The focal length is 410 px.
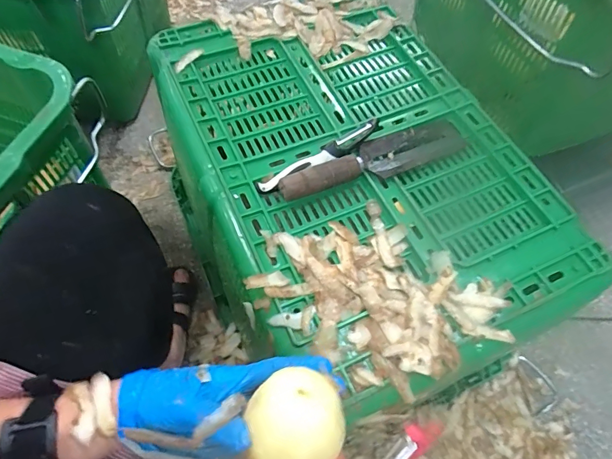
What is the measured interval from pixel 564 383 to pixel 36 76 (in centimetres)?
96.6

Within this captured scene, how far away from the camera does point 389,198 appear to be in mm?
480

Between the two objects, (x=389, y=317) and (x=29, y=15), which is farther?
(x=29, y=15)

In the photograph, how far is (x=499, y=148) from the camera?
0.508 meters

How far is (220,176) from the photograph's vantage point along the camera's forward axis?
482 millimetres

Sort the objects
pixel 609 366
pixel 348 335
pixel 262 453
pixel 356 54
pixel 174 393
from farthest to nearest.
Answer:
1. pixel 609 366
2. pixel 356 54
3. pixel 348 335
4. pixel 174 393
5. pixel 262 453

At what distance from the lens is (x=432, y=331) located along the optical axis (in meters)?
0.395

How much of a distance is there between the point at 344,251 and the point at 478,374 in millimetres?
431

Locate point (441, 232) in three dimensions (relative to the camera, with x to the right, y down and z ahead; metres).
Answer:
(0.155, 0.004, 0.467)

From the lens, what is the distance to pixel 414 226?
0.466 metres

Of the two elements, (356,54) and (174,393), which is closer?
(174,393)

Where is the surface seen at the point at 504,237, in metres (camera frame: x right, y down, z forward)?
(0.223, 0.009, 0.459)

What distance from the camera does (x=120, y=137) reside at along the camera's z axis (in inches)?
36.66

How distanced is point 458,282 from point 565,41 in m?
0.366

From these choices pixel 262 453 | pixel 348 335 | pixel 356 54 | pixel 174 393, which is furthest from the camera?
pixel 356 54

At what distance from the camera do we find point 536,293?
0.420m

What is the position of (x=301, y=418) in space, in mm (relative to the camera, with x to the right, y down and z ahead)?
(-3, 114, 246)

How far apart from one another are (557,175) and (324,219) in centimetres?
54.4

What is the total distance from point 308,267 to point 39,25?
2.135 feet

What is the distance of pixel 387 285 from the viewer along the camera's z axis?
1.375 ft

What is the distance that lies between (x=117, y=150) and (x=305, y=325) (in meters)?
0.736

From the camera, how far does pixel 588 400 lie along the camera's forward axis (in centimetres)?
70.5
